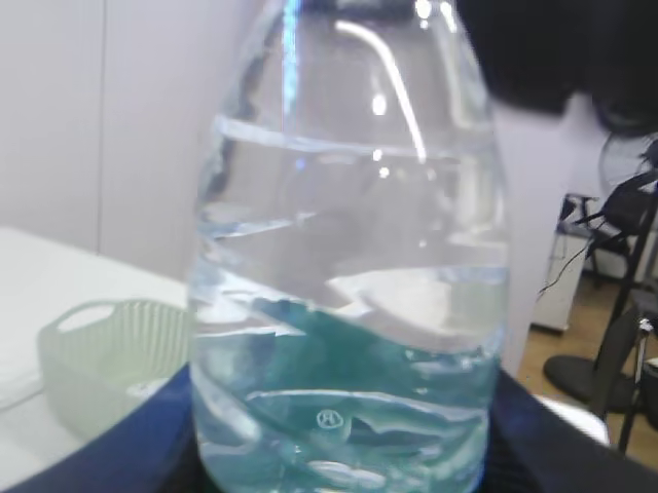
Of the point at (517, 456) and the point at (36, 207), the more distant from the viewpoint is the point at (36, 207).
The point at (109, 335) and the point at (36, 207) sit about 0.73 metres from each other.
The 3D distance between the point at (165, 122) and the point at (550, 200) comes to 1.23 metres.
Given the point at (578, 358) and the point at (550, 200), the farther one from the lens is the point at (578, 358).
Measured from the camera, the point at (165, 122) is 1.46 metres away.
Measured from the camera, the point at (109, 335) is 0.59 metres away.
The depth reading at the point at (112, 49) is 1.24 metres.
